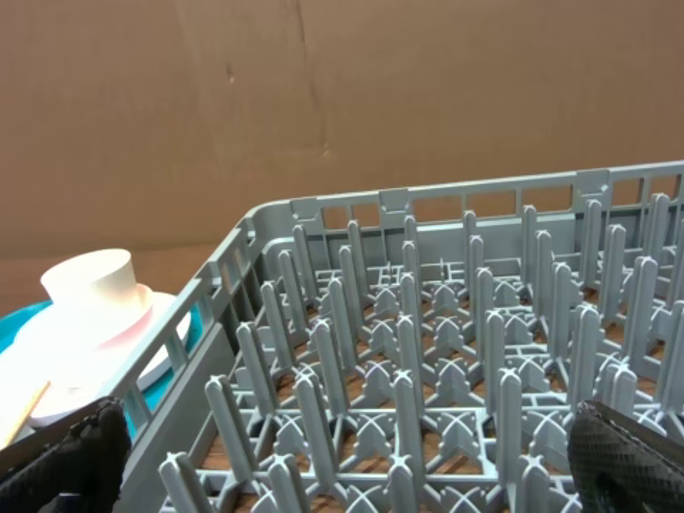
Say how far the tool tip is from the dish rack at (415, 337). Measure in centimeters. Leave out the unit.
24.3
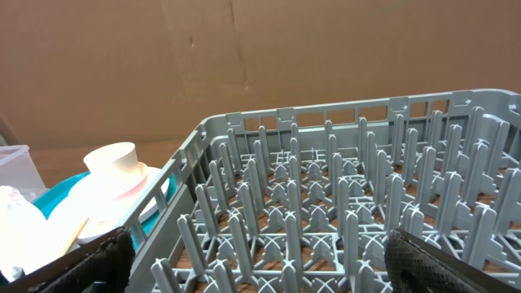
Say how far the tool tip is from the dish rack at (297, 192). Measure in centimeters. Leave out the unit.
24.5
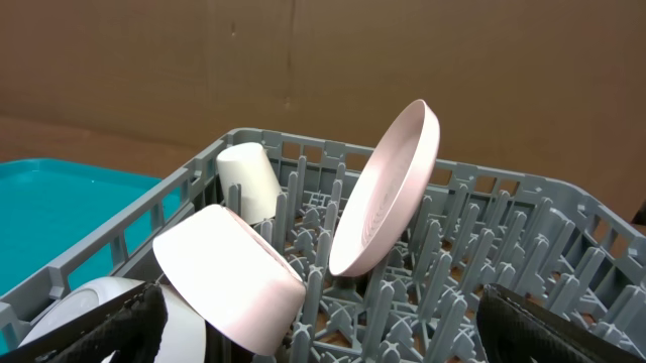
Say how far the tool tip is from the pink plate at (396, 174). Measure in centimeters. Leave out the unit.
27.4
